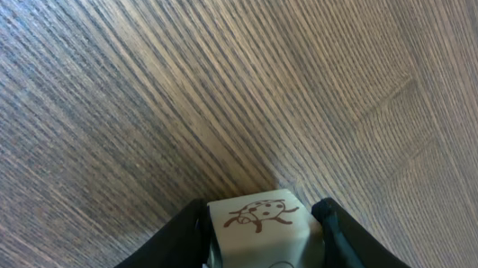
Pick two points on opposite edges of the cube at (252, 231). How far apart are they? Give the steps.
Physical span ≈ 3.1 cm
Endpoints: (214, 231), (321, 231)
Apparent span = 321 - 214 = 107 px
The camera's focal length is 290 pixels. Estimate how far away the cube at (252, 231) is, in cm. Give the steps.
Distance from the camera = focal length · physical span / apparent span = 290 · 3.1 / 107 = 8.4 cm
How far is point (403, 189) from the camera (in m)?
0.147
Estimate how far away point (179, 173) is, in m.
0.098
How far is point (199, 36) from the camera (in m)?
0.094
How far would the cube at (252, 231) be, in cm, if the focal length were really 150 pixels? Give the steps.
Distance from the camera = focal length · physical span / apparent span = 150 · 3.1 / 107 = 4.3 cm
